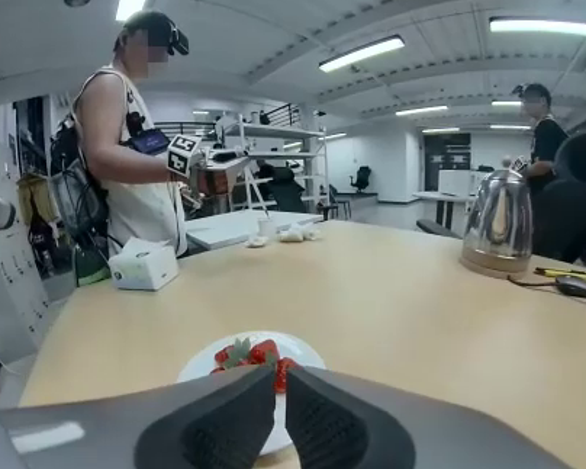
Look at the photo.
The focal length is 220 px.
3D distance between the surface at [457, 327] and the surface at [95, 299] (cm):
68.4
shallower of the surface at [224, 137] and the surface at [447, 323]:
surface at [447, 323]
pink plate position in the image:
not in this picture
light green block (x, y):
no light green block in view
the strawberries at [254, 357] z distance from camera (cm):
19.3
